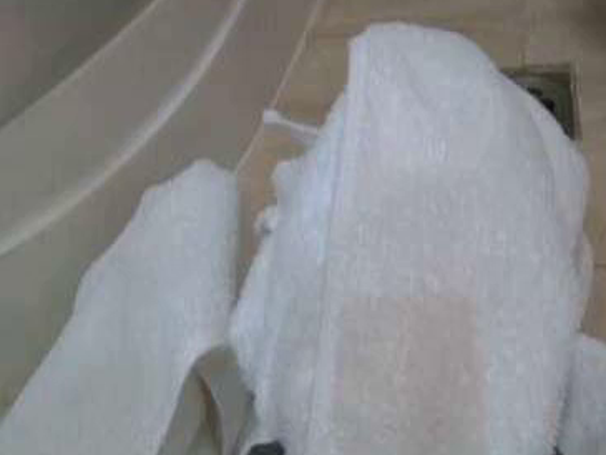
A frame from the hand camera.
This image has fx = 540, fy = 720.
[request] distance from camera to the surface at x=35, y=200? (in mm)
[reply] 436 mm
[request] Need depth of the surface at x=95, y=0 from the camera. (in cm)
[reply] 46.0 cm
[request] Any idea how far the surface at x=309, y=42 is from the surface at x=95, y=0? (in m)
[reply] 0.313 m
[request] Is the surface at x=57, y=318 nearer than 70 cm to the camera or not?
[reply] yes
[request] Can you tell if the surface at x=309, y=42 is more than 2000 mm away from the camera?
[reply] no
